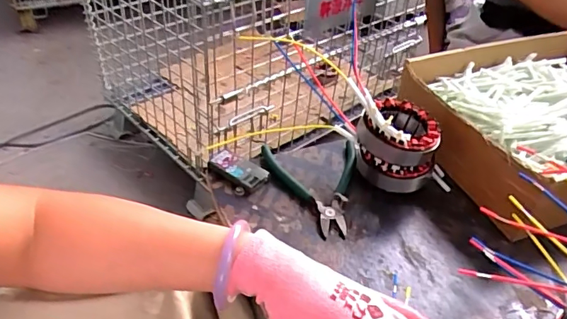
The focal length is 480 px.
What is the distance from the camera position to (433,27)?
1272mm

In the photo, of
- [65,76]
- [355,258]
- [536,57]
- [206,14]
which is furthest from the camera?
[65,76]

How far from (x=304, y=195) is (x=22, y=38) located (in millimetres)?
1840

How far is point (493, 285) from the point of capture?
477mm

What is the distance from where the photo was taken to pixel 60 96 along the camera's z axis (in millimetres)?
1689

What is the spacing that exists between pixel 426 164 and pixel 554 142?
13.4 centimetres

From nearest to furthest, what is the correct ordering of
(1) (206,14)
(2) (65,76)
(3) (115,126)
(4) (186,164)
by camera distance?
(1) (206,14) → (4) (186,164) → (3) (115,126) → (2) (65,76)

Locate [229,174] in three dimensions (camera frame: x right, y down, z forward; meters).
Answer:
(-0.061, 0.017, 0.553)

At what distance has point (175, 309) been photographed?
0.432 m

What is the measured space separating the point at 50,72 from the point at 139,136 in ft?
1.812

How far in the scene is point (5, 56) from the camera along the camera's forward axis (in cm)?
186.1

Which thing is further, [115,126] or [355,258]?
[115,126]

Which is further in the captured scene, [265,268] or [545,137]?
[545,137]

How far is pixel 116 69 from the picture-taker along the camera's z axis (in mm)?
1390

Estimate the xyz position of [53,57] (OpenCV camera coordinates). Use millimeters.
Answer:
(-869, -385, 1833)

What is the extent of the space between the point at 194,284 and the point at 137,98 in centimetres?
109.3

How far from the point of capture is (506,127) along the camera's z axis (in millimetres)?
522

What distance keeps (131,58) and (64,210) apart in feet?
3.355

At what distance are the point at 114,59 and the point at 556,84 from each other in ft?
3.761

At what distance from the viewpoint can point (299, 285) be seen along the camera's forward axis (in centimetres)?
34.3

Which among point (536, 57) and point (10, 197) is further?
point (536, 57)

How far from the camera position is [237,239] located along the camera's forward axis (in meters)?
0.375

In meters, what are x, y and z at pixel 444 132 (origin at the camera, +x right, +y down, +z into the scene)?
(0.184, -0.031, 0.555)
